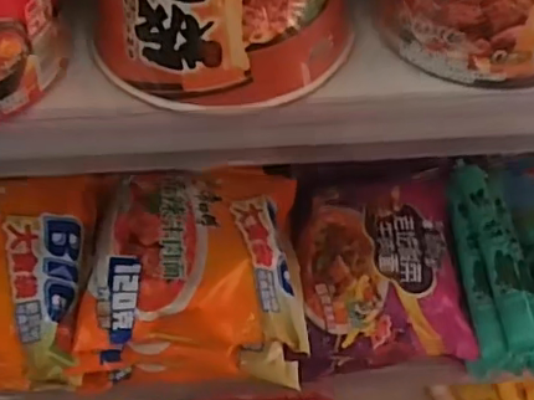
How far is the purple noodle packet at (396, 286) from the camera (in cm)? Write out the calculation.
Endpoints: (369, 181), (390, 365)
Physical span ≈ 15.5 cm
Span in pixels = √((390 − 369)² + (365 − 181)²) = 185 px
Focal length ≈ 710 px
Distance = focal length × physical span ÷ span in pixels = 710 × 15.5 ÷ 185 = 59.5 cm
